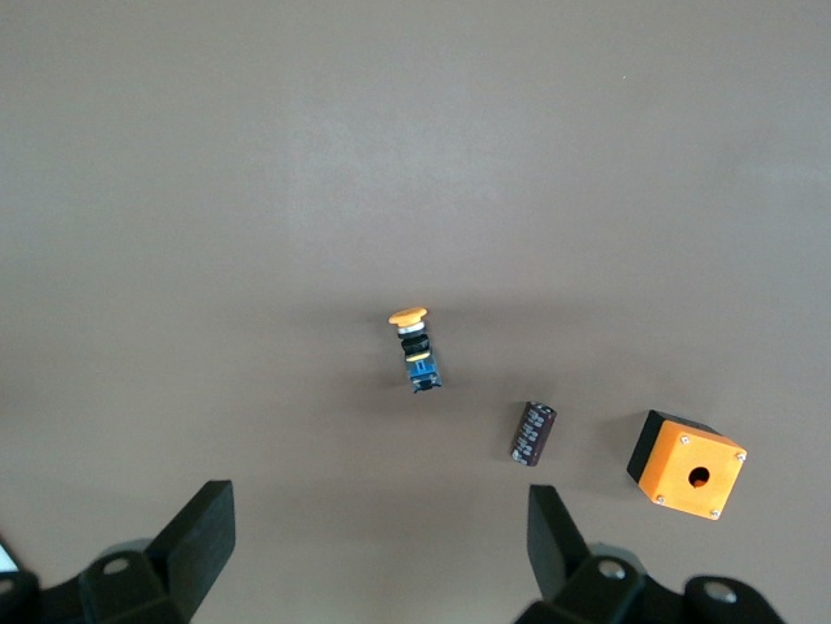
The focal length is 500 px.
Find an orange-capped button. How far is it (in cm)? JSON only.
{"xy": [416, 347], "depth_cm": 49.4}
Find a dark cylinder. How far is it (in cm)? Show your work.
Location: (535, 432)
Endpoints: (521, 463), (542, 405)
Apparent span = sqrt((542 - 521)^2 + (463 - 405)^2) = 62 px
Physical span ≈ 6.5 cm
Depth = focal length * physical span / apparent span = 500 * 6.5 / 62 = 52.4 cm
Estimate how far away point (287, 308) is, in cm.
51.6
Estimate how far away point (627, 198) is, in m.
0.497
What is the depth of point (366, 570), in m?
0.571
